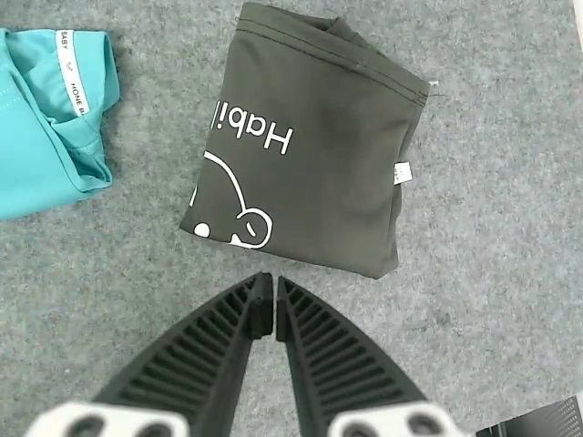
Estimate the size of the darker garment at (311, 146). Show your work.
Actual span ≈ 17.4 cm
Edge pixels: (286, 256), (342, 19)
Apparent span = √((342 - 286)² + (256 - 19)²) = 244 px
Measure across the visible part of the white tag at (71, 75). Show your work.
Actual span ≈ 5.3 cm
Edge pixels: (62, 30), (80, 115)
Apparent span = √((80 - 62)² + (115 - 30)²) = 87 px
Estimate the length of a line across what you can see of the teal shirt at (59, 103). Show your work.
Actual span ≈ 10.8 cm
Edge pixels: (59, 31), (59, 204)
Apparent span = 204 - 31 = 173 px
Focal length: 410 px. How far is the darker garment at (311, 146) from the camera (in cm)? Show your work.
Distance from the camera = focal length · actual span / apparent span = 410 · 17.4 / 244 = 29.2 cm
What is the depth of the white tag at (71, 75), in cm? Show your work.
Distance from the camera = focal length · actual span / apparent span = 410 · 5.3 / 87 = 25.0 cm
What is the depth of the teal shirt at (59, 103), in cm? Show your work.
Distance from the camera = focal length · actual span / apparent span = 410 · 10.8 / 173 = 25.6 cm
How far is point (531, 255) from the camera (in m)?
0.37
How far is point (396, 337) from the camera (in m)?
0.33
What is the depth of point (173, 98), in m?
0.29
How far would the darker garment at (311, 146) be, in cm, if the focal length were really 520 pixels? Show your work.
Distance from the camera = focal length · actual span / apparent span = 520 · 17.4 / 244 = 37.1 cm
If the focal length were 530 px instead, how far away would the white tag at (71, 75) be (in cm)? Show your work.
Distance from the camera = focal length · actual span / apparent span = 530 · 5.3 / 87 = 32.3 cm
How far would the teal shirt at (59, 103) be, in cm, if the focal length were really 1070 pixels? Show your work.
Distance from the camera = focal length · actual span / apparent span = 1070 · 10.8 / 173 = 66.8 cm
